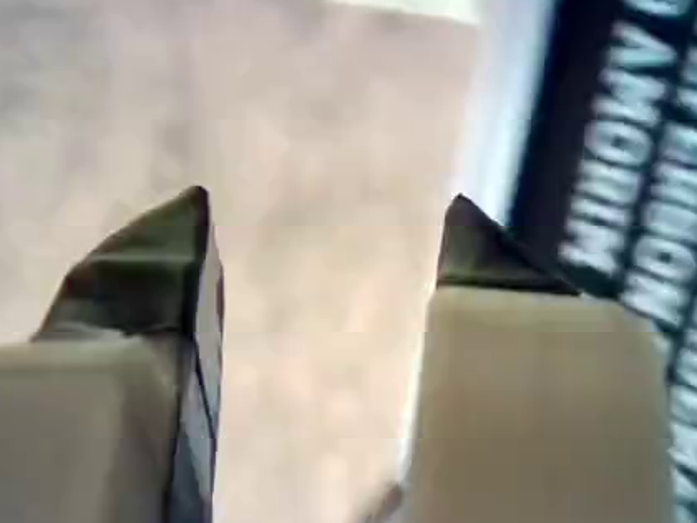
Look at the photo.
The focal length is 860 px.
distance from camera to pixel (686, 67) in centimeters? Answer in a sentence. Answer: I'd estimate 50.4 centimeters.
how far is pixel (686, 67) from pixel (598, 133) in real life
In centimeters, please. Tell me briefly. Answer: Estimated: 6.2 centimeters.
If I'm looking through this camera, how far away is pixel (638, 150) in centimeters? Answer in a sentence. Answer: It's 52.5 centimeters away.
